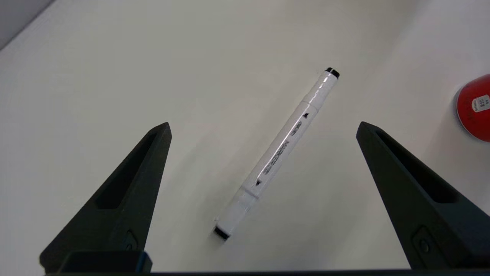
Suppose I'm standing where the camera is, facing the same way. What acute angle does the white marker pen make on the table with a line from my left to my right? around 54 deg
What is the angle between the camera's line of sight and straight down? around 10 deg
